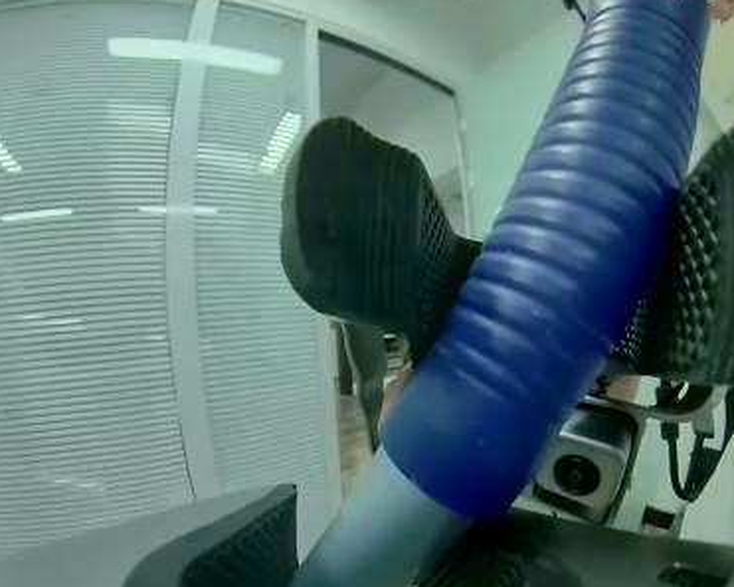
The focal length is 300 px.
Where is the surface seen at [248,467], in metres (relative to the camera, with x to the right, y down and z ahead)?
(-0.425, 0.618, 0.907)

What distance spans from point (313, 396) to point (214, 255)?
628 millimetres

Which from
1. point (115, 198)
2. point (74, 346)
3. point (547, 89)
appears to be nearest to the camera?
point (74, 346)

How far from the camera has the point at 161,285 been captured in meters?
0.835

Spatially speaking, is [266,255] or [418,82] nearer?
[266,255]

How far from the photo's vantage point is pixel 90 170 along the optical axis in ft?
2.405

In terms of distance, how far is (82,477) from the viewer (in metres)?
0.595

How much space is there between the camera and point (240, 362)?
3.112 ft

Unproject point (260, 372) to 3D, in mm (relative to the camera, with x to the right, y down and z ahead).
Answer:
(-376, 274, 983)

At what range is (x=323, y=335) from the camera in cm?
112.7

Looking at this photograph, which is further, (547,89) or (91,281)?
(547,89)

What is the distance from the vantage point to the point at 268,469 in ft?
3.106

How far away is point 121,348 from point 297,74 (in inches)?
51.05

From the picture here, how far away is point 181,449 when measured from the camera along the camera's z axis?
79.5 cm

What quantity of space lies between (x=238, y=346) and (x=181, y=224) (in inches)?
17.96

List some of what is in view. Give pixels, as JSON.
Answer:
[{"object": "grip", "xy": [560, 248]}]

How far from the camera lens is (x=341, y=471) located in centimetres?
114.6

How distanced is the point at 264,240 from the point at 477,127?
144.4cm
